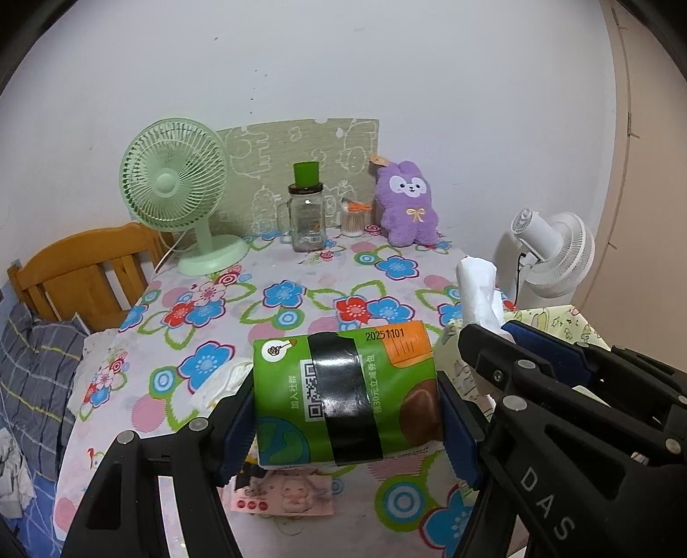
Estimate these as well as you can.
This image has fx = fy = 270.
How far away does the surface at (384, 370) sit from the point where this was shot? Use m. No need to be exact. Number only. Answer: 0.10
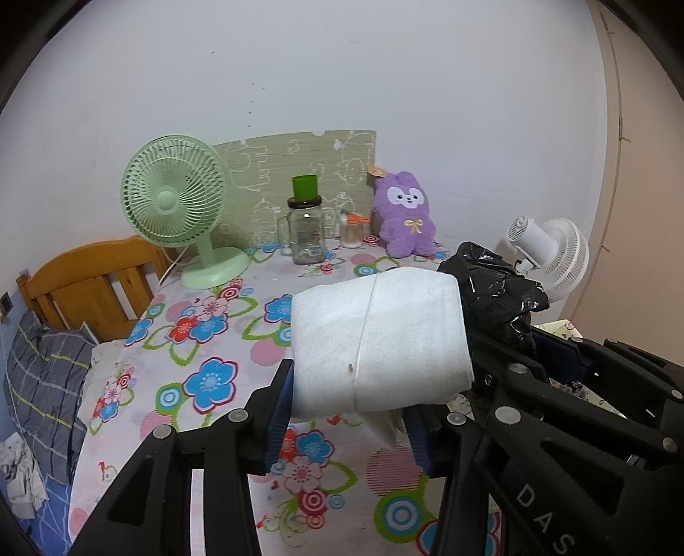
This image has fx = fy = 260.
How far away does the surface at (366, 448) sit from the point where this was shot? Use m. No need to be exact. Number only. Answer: 0.24
